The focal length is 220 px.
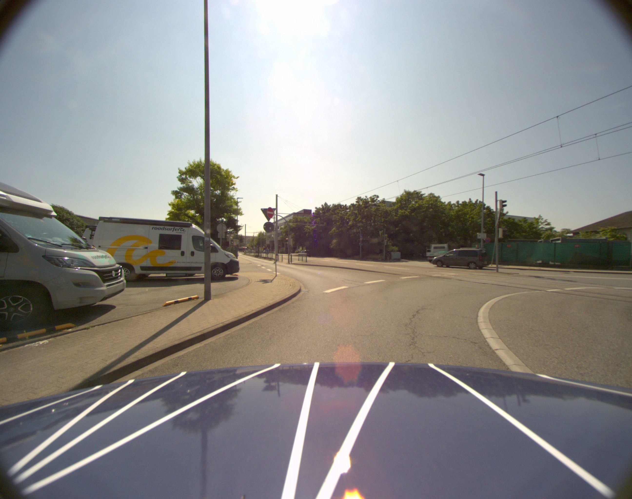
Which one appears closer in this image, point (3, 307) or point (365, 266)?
point (3, 307)

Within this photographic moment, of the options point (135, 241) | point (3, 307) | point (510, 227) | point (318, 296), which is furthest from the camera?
point (510, 227)

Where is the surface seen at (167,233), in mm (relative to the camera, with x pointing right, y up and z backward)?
(-6310, 761, -9355)

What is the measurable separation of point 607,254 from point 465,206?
21400 mm

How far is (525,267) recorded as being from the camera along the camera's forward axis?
1990 cm

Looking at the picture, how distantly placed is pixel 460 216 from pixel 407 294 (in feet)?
115

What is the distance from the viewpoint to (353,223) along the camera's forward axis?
1493 inches

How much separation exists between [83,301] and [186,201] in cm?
3195

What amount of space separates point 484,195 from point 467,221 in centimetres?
2163

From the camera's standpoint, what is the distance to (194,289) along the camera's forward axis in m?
8.25

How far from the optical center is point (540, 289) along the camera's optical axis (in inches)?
381

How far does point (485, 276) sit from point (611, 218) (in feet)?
142

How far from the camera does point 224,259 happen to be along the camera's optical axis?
10.1 metres

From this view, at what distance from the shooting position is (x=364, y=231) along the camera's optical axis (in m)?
39.6

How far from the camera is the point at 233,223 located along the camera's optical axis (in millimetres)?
32134

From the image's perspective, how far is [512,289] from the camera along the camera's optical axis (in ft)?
32.0

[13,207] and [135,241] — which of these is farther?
[135,241]

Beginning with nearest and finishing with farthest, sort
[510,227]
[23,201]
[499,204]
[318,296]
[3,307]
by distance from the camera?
[3,307], [23,201], [318,296], [499,204], [510,227]

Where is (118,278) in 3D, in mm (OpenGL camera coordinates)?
(-4716, -630, -5273)

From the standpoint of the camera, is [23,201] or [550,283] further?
[550,283]

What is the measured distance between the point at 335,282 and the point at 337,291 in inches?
89.6

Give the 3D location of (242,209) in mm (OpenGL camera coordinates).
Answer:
(-11574, 6635, -34481)

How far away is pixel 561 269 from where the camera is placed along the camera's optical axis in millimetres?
18297
